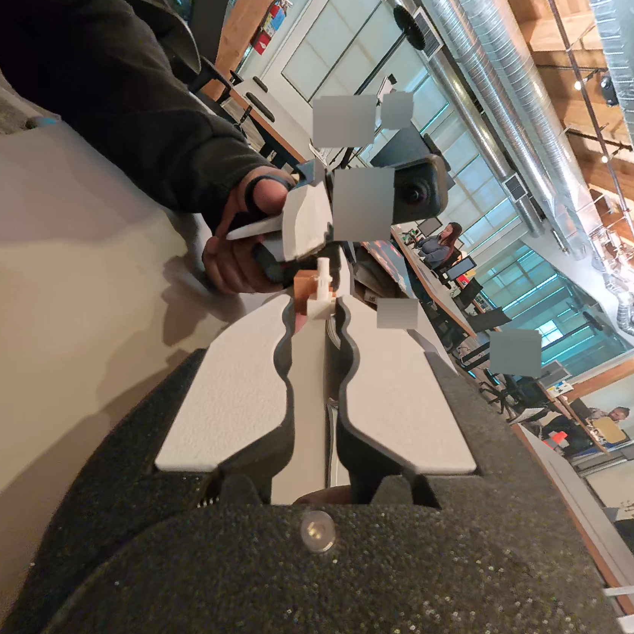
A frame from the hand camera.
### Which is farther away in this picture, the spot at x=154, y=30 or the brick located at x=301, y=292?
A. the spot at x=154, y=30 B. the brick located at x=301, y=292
A. the spot at x=154, y=30

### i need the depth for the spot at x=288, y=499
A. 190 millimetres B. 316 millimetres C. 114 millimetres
A. 190 millimetres

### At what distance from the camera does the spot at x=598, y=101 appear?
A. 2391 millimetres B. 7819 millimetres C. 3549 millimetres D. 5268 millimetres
C. 3549 millimetres

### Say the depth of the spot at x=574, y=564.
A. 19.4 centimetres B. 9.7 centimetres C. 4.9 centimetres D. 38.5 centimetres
C. 4.9 centimetres

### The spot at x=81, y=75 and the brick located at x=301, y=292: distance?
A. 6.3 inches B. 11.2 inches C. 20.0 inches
B. 11.2 inches

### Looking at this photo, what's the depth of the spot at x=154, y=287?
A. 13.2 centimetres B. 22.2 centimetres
B. 22.2 centimetres

